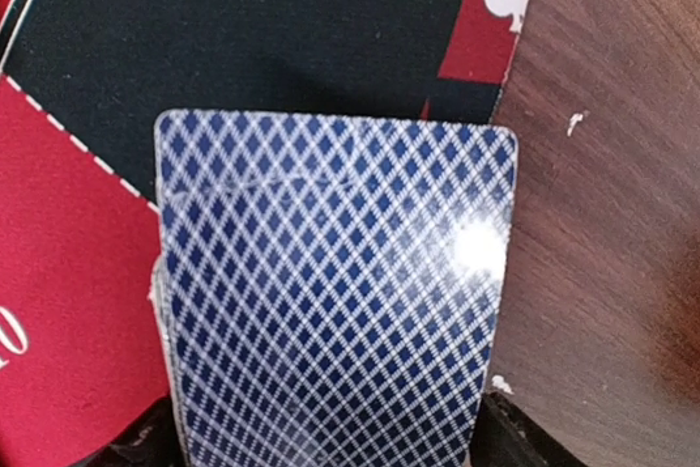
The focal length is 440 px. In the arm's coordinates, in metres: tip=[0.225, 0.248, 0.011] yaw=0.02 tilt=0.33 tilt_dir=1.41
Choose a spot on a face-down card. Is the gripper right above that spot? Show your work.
Face-down card: at (334, 306)
Where the gripper would land: (329, 423)
Offset right in the image ≈ 0.000 m
Offset up in the image ≈ 0.038 m
Image right, in the arm's axes = (cos(yaw), sin(yaw)) = (cos(0.02), sin(0.02)) = (1.000, 0.020)
Image up, in the arm's axes = (-sin(yaw), cos(yaw)) = (-0.020, 1.000)
Move = offset right × image right + offset up × image up = 0.000 × (1.000, 0.020) + 0.038 × (-0.020, 1.000) = (-0.001, 0.038) m
Goal = tip + move = (0.225, 0.248) + (-0.001, 0.038) = (0.224, 0.286) m
Distance to move = √((-0.001)² + 0.038²) = 0.038 m
Lined up (within 0.02 m)? 0.038 ≥ 0.02, so no
